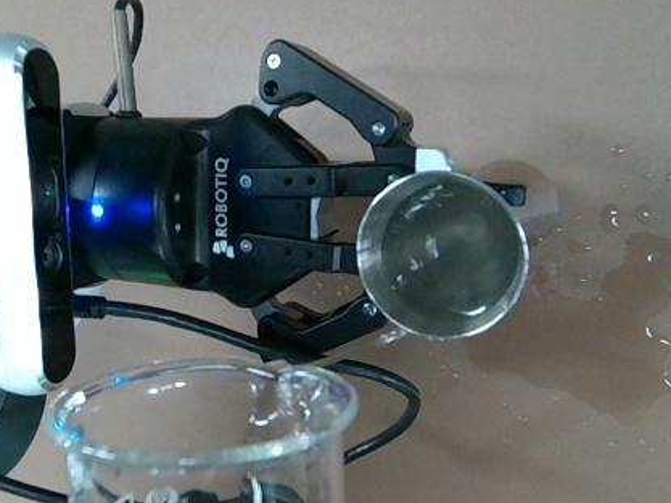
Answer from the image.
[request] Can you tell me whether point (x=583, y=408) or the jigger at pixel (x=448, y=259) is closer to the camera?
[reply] The jigger at pixel (x=448, y=259).
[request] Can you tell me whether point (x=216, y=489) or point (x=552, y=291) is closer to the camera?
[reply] Point (x=216, y=489).
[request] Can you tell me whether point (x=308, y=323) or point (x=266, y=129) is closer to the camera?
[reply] Point (x=266, y=129).
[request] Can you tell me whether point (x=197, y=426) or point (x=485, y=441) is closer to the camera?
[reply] Point (x=197, y=426).
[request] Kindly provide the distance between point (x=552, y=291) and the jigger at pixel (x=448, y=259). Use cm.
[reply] 21.2 cm.
